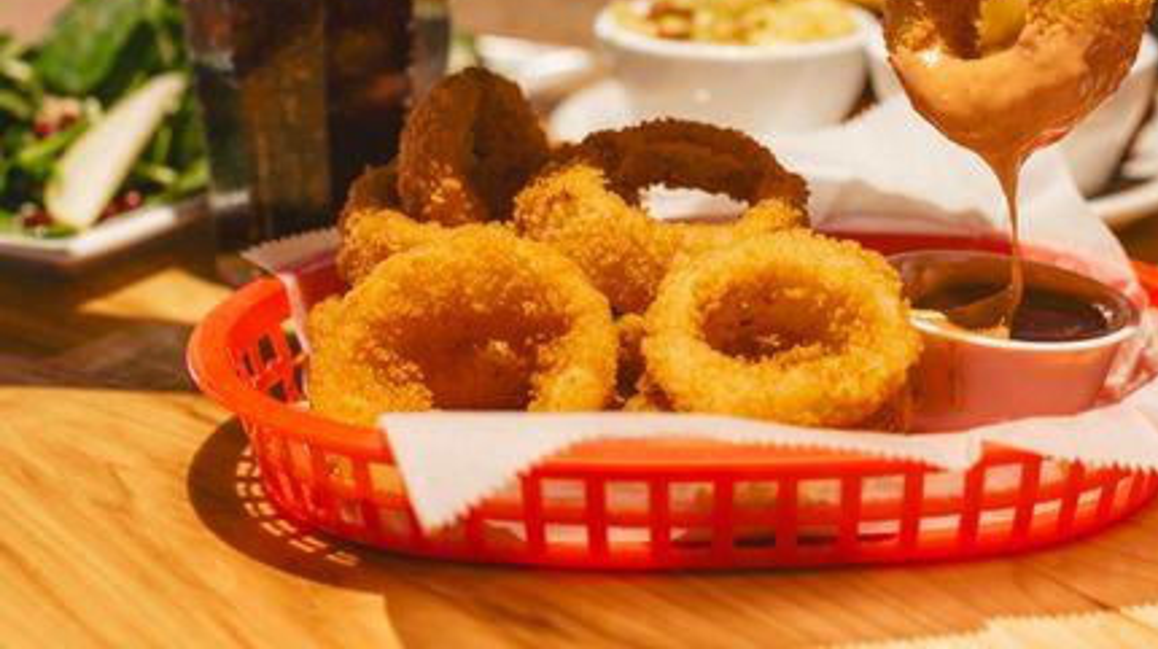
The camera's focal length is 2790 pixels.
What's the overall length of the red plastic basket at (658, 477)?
close to 231 millimetres
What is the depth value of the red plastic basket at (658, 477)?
Looks like 662 millimetres.
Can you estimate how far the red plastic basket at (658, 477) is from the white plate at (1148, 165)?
They're about 358 millimetres apart.
